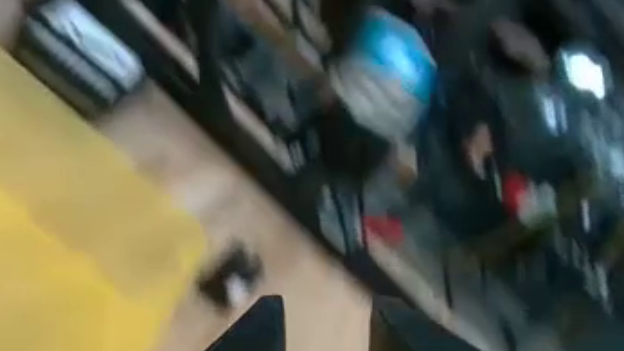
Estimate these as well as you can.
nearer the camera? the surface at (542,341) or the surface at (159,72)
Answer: The surface at (159,72)
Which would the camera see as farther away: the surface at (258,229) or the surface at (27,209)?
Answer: The surface at (258,229)
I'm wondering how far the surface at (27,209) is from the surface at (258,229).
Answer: 26.2 cm
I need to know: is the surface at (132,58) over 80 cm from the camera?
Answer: Nope
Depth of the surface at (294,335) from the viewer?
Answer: 47.5 cm
